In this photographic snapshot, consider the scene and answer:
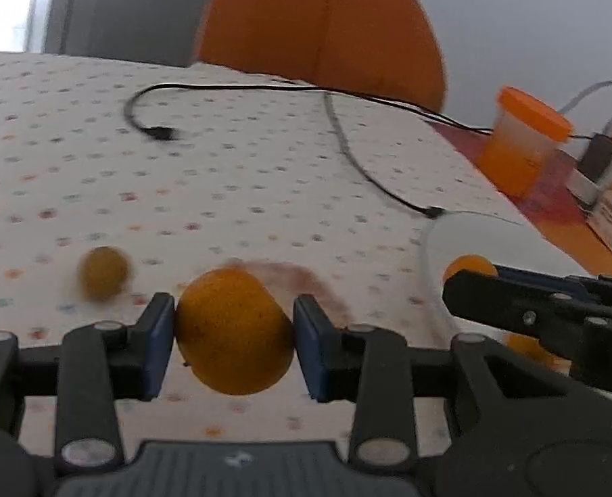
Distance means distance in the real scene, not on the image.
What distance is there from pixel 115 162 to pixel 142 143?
39 millimetres

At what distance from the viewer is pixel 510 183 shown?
1.838 ft

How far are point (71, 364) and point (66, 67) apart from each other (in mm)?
421

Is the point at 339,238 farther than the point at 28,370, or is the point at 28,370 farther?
the point at 339,238

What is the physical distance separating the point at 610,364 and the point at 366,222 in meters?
0.277

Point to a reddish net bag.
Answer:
[304,282]

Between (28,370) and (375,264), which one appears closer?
(28,370)

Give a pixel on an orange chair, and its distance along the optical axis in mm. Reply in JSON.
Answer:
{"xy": [324, 26], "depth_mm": 786}

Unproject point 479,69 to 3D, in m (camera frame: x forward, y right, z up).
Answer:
(1.120, 0.432, 0.419)

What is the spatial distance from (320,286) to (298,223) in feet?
0.279

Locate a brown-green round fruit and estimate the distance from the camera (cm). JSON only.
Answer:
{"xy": [105, 272], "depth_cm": 22.3}

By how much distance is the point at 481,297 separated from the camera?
16.2 cm

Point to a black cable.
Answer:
(344, 147)

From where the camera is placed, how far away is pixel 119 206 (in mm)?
292

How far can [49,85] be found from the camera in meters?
0.376

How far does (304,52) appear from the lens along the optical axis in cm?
77.5

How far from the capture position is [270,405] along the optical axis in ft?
0.742

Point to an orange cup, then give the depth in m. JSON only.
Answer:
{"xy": [524, 147], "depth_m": 0.534}

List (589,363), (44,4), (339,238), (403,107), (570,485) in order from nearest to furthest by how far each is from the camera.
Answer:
(570,485)
(589,363)
(339,238)
(403,107)
(44,4)

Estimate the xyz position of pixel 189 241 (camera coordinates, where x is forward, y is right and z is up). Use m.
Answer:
(0.291, -0.069, 0.004)

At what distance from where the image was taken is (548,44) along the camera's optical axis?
94.8 cm

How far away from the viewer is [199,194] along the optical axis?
13.18 inches
